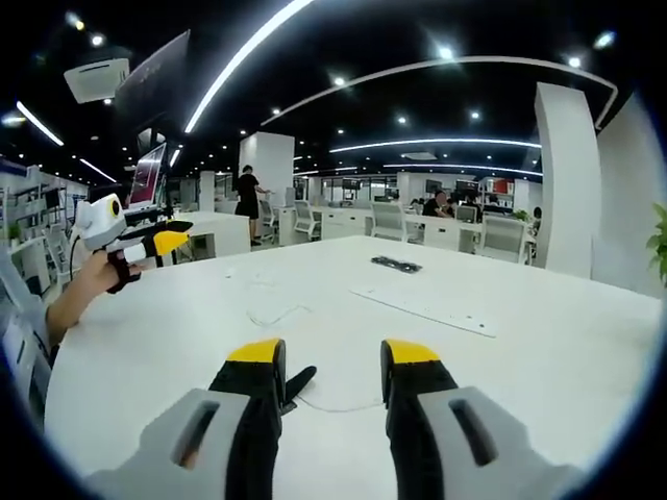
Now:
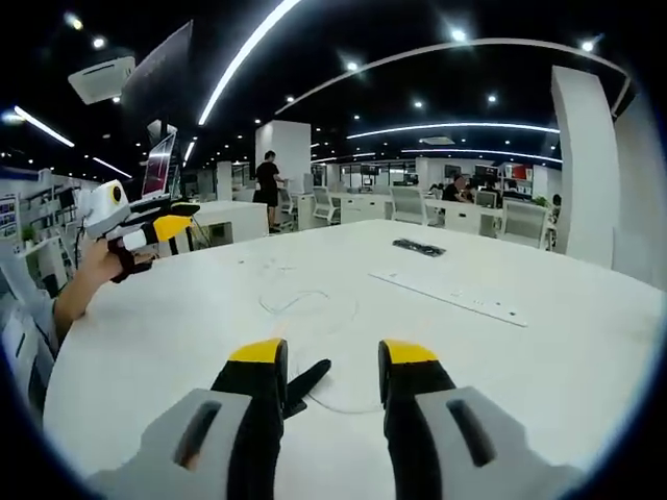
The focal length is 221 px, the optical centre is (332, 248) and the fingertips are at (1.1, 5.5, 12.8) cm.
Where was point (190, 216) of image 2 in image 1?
[185, 232]
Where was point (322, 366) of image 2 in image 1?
[308, 372]
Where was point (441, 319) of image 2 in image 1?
[414, 331]
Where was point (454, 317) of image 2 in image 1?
[426, 329]
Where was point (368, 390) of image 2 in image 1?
[351, 393]
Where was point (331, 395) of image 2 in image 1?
[319, 397]
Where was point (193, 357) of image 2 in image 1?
[183, 367]
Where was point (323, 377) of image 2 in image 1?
[309, 382]
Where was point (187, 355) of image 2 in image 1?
[181, 364]
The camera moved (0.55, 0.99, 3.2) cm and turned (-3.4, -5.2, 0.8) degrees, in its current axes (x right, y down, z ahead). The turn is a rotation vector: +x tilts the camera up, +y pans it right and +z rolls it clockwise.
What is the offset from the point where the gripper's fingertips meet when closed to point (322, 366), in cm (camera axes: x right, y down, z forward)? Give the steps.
Same point in image 1: (308, 372)
Lens distortion: too large to triangulate
Depth by eye: about 18.4 cm
Right of the camera: about -0.9 cm
Down from the camera: about 11.1 cm
Offset = (right, down, depth) - fingertips = (-0.9, 11.1, 18.4) - (1.1, 5.5, 12.8) = (-2.0, 5.6, 5.6) cm
Would closing now pinch that exact spot? no
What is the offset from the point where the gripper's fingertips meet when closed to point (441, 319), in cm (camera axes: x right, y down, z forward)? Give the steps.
Same point in image 1: (414, 331)
Lens distortion: too large to triangulate
Depth by eye: about 27.0 cm
Right of the camera: about 15.2 cm
Down from the camera: about 10.0 cm
Offset = (right, down, depth) - fingertips = (15.2, 10.0, 27.0) - (1.1, 5.5, 12.8) = (14.1, 4.5, 14.2) cm
Would closing now pinch that exact spot? no
